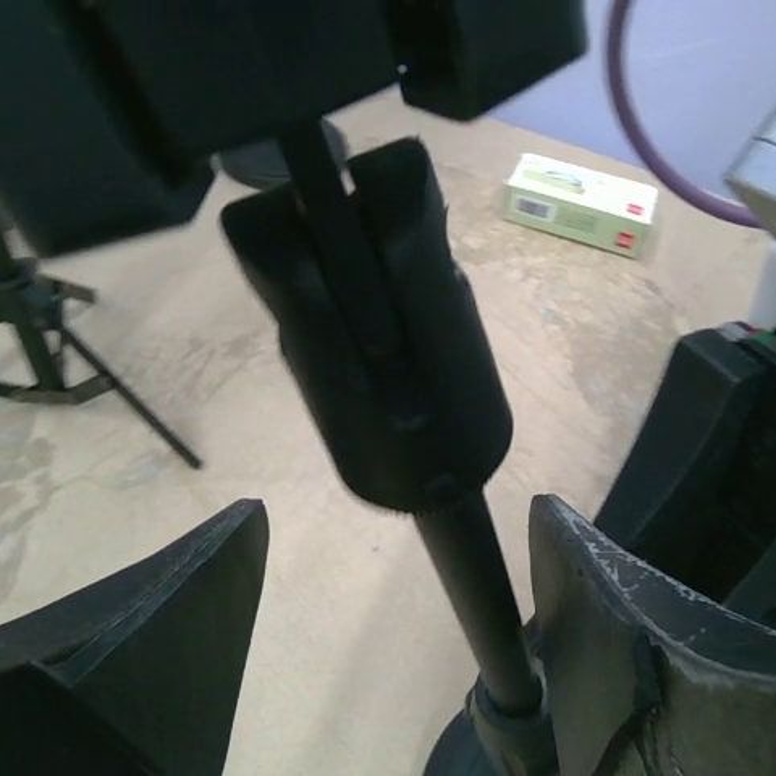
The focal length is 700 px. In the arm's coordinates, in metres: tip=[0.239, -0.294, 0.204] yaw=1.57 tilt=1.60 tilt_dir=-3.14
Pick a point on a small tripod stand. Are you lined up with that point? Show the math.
Small tripod stand: at (8, 295)
Going straight down, the gripper lands at: (371, 774)
Error right in the image ≈ -0.180 m
Error up in the image ≈ 0.166 m
Image right, in the arm's axes = (cos(yaw), sin(yaw)) = (cos(1.57), sin(1.57)) = (0.001, 1.000)
Image up, in the arm's axes = (-sin(yaw), cos(yaw)) = (-1.000, 0.001)
Move = error right * image right + error up * image up = -0.180 * (0.001, 1.000) + 0.166 * (-1.000, 0.001) = (-0.166, -0.180) m
New position = tip + move = (0.239, -0.294) + (-0.166, -0.180) = (0.073, -0.474) m
Distance to move = sqrt((-0.166)^2 + (-0.180)^2) = 0.245 m
Lined up (within 0.02 m)? 0.245 >= 0.02, so no
